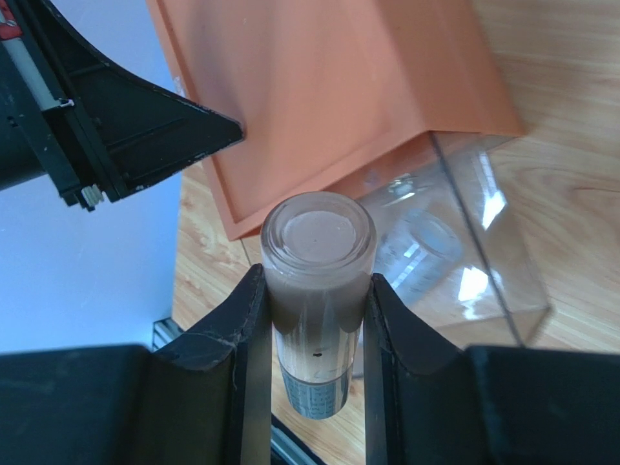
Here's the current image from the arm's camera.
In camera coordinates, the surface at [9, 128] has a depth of 186 millimeters.
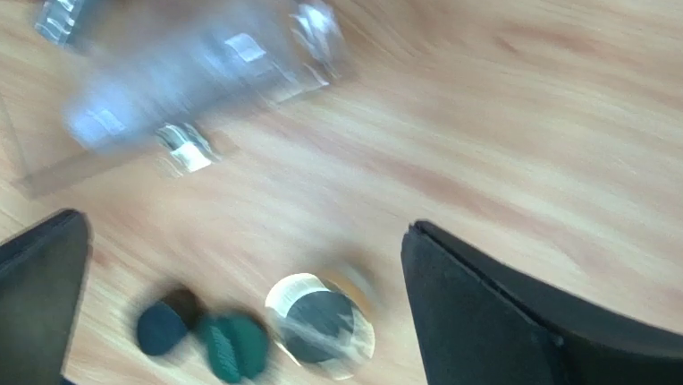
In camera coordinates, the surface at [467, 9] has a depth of 331 millimeters.
